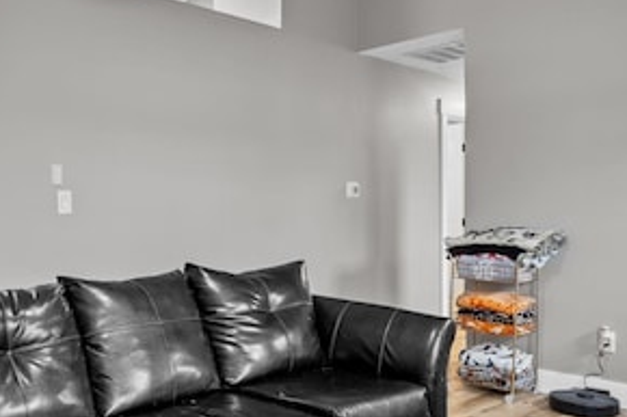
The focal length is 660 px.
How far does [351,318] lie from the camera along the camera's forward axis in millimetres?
2971

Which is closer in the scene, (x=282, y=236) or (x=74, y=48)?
(x=74, y=48)

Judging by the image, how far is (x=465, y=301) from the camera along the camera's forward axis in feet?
14.5

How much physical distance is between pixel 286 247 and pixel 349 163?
93cm

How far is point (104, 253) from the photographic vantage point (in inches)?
136

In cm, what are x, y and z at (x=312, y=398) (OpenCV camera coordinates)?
(-2, 70, 244)

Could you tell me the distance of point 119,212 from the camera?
3.56 metres

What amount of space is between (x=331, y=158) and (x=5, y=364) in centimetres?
336

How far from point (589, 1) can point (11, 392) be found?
3906mm

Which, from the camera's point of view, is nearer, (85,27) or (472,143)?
(85,27)

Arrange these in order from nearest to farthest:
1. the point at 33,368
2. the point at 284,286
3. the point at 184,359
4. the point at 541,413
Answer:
1. the point at 33,368
2. the point at 184,359
3. the point at 284,286
4. the point at 541,413

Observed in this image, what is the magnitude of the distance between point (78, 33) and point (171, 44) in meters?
0.64

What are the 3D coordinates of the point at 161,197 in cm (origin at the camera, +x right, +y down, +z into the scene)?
(-91, -6, 379)

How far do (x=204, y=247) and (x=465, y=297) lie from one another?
1.70 m

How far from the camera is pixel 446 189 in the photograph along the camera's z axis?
6.29 meters

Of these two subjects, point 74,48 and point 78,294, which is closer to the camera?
point 78,294

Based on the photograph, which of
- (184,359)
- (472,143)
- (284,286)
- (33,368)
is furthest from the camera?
(472,143)

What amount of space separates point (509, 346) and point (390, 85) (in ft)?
7.52

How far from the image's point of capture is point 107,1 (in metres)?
3.52

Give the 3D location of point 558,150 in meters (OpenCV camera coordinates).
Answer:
(1.44, -0.35, 4.41)

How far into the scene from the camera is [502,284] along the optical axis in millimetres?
4430

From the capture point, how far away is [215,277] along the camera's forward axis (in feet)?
9.03

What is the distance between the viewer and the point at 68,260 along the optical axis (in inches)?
129
